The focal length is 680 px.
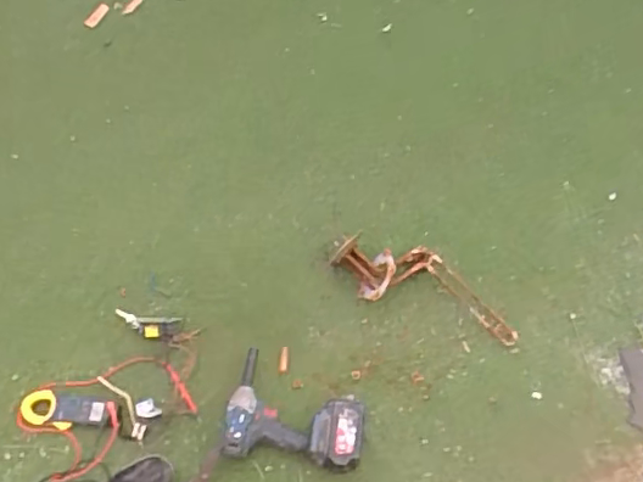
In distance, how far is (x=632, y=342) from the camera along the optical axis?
1.488 metres

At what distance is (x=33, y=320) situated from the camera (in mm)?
1498

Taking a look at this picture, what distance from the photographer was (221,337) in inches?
56.03

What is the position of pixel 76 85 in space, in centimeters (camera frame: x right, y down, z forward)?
(-67.6, -42.9, 185.7)

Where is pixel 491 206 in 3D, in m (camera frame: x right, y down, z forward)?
(0.408, -0.084, 1.617)

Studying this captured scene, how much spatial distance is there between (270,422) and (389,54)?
3.422ft

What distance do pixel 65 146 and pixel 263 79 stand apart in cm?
53.9

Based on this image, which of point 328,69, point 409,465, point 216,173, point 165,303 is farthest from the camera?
point 328,69

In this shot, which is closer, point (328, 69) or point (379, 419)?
point (379, 419)

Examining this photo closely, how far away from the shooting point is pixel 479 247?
1565mm

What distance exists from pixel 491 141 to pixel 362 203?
37.2cm

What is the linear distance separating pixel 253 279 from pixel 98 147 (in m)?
0.571

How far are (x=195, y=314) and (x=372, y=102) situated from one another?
2.354 ft

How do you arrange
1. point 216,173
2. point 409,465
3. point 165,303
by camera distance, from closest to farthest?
point 409,465, point 165,303, point 216,173

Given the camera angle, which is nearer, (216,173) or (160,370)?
(160,370)

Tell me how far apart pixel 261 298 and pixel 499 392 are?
53.7 cm

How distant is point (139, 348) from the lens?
1408 millimetres

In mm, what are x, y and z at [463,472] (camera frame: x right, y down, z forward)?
(275, 447, 1327)

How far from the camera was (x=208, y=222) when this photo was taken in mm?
1563

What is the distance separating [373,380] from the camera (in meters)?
1.405

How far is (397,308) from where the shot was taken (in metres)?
1.478

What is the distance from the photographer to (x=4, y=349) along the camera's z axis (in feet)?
4.833
